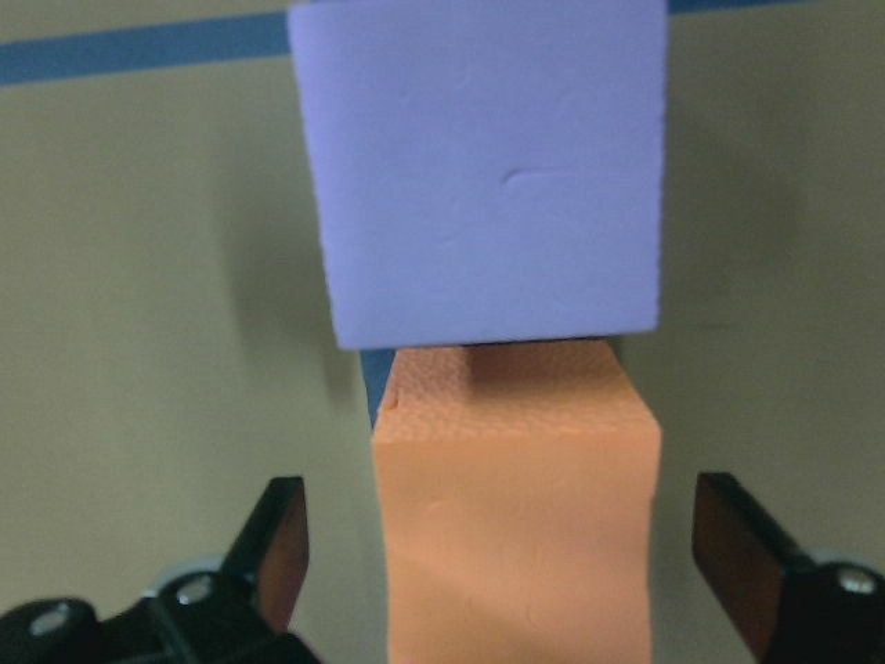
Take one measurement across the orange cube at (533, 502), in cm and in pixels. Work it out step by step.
True size ≈ 5.3 cm
Edge pixels: (379, 502), (653, 502)
Size in the image = 653 - 379 = 274 px
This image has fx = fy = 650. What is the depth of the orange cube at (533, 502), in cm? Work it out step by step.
Distance from the camera = focal length · true size / size in the image = 650 · 5.3 / 274 = 12.6 cm
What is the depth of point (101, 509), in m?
0.204
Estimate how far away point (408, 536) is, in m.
0.128
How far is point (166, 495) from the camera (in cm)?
20.2
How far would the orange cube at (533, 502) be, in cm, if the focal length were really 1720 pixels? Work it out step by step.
Distance from the camera = focal length · true size / size in the image = 1720 · 5.3 / 274 = 33.3 cm
